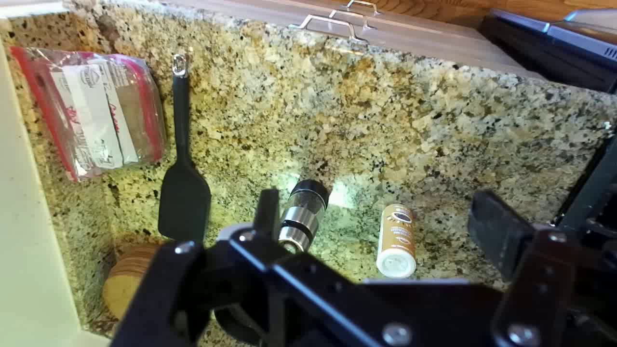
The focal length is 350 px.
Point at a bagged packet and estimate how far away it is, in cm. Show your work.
Position in the image: (96, 113)
Edge pixels: (45, 121), (149, 74)
Size in the image = sqrt((149 - 45)**2 + (121 - 74)**2) = 114 px
Physical size ~ 15.7 cm
Distance from the camera = focal length * physical size / size in the image = 350 * 15.7 / 114 = 48.2 cm
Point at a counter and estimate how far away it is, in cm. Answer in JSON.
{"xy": [441, 154], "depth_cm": 49.6}
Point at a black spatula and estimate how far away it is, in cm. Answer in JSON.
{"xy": [182, 193], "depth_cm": 62.4}
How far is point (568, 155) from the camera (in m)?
0.459
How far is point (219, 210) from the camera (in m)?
0.636
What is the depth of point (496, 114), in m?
0.455
